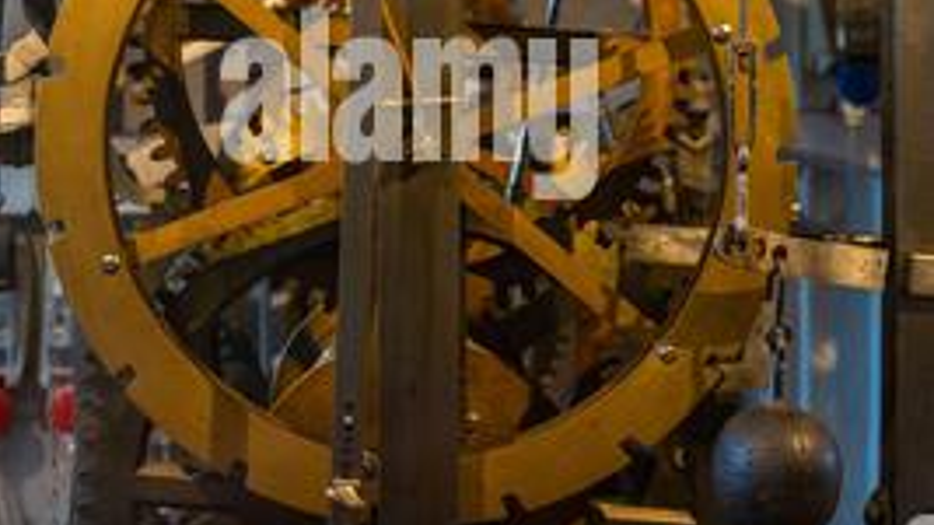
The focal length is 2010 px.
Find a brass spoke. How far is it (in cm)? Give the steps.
Pixel: (236, 215)
Opposite edges: (134, 253), (337, 173)
Apparent size = sqrt((337 - 134)^2 + (253 - 173)^2) = 218 px
True size: about 25.7 cm
Distance = focal length * true size / apparent size = 2010 * 25.7 / 218 = 237.0 cm
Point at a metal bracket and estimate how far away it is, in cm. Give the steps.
Pixel: (771, 253)
Opposite edges: (620, 236), (932, 271)
Apparent size = sqrt((932 - 620)^2 + (271 - 236)^2) = 314 px
True size: about 35.0 cm
Distance = focal length * true size / apparent size = 2010 * 35.0 / 314 = 224.0 cm
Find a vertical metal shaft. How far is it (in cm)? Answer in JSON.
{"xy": [421, 204], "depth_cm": 221.7}
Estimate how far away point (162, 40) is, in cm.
258.1
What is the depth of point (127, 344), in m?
2.354
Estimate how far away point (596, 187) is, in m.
2.623
